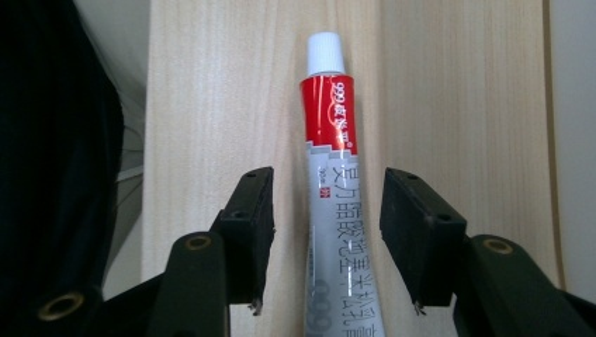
- Looking from the red-and-white tube in the image, is the white cap at (325, 58) up or down?
A. down
B. up
- B. up
- Robot gripper fingers open to 3.1 centimeters: is the white cap at (325, 58) narrow enough to fit between them?
A. Yes
B. No
- A. Yes
